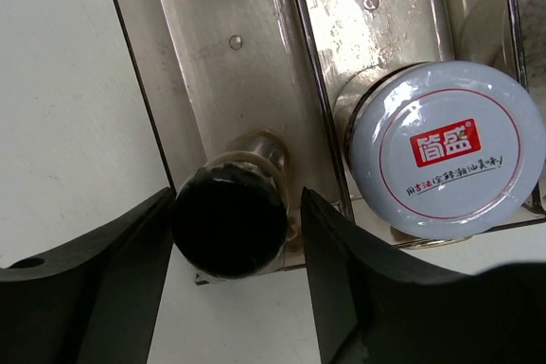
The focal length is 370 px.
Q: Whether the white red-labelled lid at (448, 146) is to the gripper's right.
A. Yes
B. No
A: A
